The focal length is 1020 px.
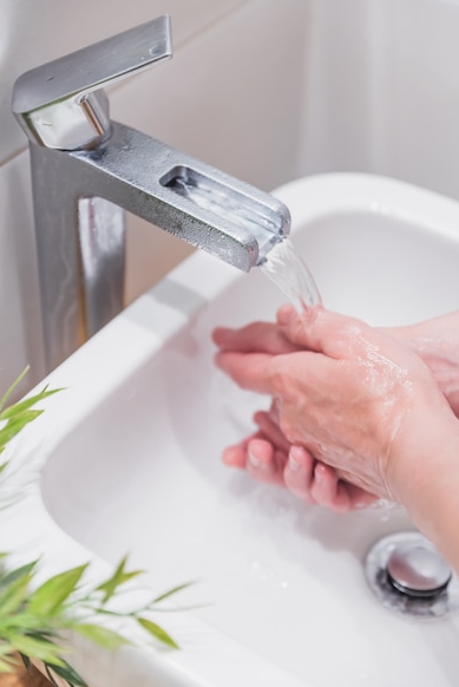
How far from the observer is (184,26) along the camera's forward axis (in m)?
0.76

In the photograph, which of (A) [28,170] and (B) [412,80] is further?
(B) [412,80]

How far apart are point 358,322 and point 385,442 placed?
0.30ft

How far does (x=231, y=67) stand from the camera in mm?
832

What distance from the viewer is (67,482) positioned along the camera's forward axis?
628 mm

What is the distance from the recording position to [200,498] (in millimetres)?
725

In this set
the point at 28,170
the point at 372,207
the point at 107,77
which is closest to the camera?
the point at 107,77

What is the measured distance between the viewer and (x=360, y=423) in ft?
2.08

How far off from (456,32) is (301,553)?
0.45 meters

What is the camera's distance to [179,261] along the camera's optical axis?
88cm

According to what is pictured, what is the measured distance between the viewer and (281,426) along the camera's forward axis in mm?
703

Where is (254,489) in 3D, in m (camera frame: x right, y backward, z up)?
(0.02, -0.75, -0.11)

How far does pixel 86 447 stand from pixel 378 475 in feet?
0.60

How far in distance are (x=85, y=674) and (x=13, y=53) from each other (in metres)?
0.36

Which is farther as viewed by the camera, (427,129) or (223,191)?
(427,129)

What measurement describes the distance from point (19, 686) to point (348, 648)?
0.68 ft

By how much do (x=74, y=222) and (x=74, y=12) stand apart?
134 millimetres

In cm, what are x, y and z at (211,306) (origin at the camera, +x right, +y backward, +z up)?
(-1, -73, 3)

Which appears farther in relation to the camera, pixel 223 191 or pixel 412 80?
pixel 412 80

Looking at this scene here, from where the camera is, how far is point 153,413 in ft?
2.31

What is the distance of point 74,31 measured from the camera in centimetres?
65

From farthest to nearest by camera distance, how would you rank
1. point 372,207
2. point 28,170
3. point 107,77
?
1. point 372,207
2. point 28,170
3. point 107,77

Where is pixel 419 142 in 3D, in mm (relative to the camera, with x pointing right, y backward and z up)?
(172, -922, 183)
